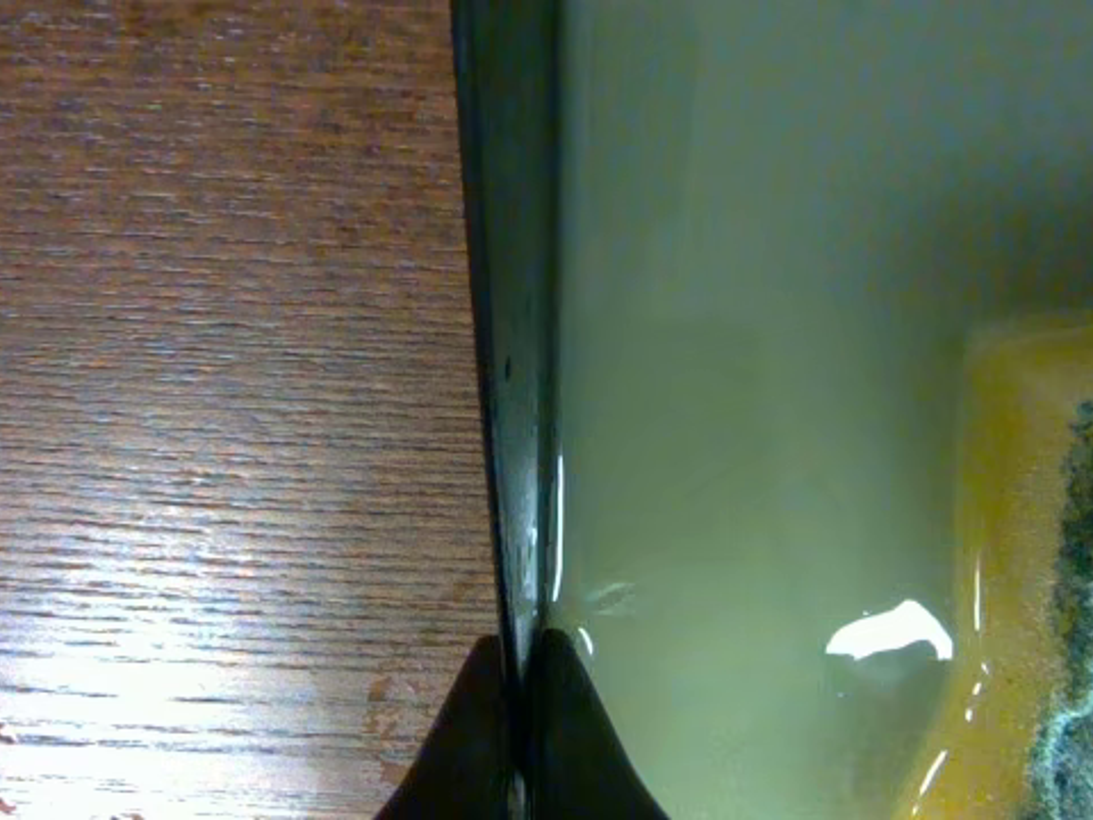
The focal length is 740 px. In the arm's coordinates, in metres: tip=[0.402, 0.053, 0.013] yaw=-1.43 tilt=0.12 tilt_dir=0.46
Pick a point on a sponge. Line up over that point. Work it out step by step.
Sponge: pixel (1089, 727)
Spot straight below the gripper: (527, 588)
Error right in the image ≈ 0.090 m
Error up in the image ≈ -0.021 m
Image right, in the arm's axes = (cos(yaw), sin(yaw)) = (cos(-1.43), sin(-1.43)) = (0.140, -0.990)
Image up, in the arm's axes = (-sin(yaw), cos(yaw)) = (0.990, 0.140)
Move = error right · image right + error up · image up = 0.090 · (0.140, -0.990) + (-0.021) · (0.990, 0.140) = (-0.008, -0.092) m
Target = tip + move = (0.402, 0.053) + (-0.008, -0.092) = (0.394, -0.039) m
Length of the move = √((-0.008)² + (-0.092)²) = 0.092 m
Already lined up (within 0.02 m)? 0.092 ≥ 0.02, so no
